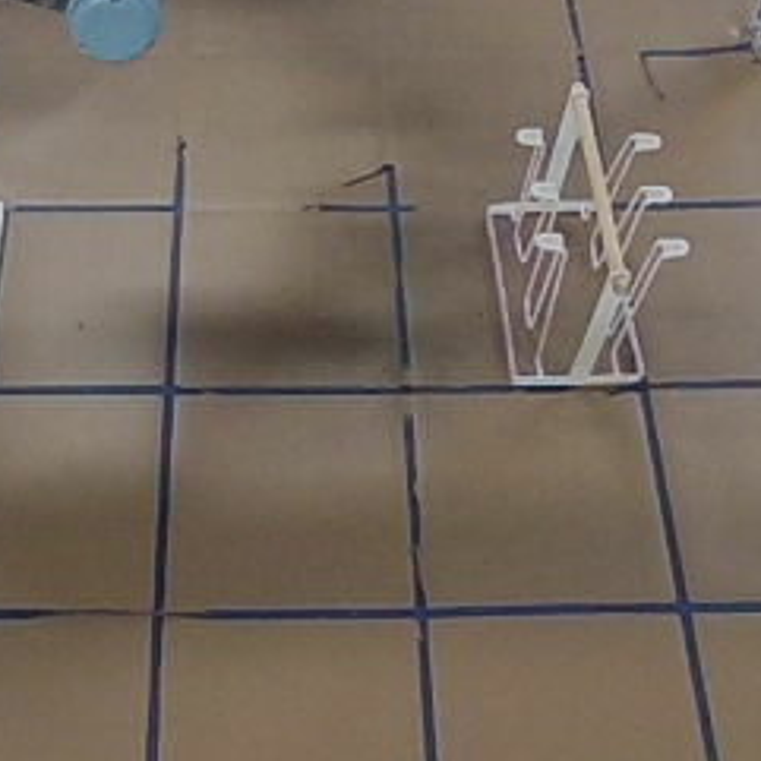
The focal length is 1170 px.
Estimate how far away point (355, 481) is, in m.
1.126
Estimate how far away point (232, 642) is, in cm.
105.0
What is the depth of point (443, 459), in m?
1.141
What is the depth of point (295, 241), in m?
1.271
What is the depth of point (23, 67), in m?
1.407
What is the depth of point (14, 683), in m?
1.031
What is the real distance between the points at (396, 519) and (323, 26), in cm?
67.6
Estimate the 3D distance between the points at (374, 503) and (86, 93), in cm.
63.5
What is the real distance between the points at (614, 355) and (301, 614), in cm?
42.3
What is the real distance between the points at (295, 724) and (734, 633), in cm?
40.3
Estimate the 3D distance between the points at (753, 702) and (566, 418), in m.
0.314
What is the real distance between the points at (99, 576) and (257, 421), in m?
0.219
